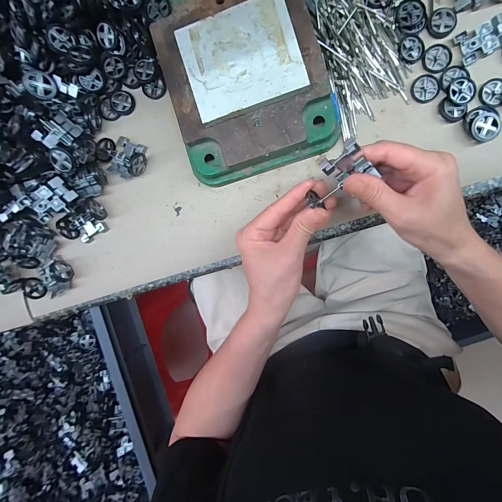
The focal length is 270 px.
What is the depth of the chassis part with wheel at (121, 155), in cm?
30.7
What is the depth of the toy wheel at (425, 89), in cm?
27.9
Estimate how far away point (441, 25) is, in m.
0.27
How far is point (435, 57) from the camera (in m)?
0.28
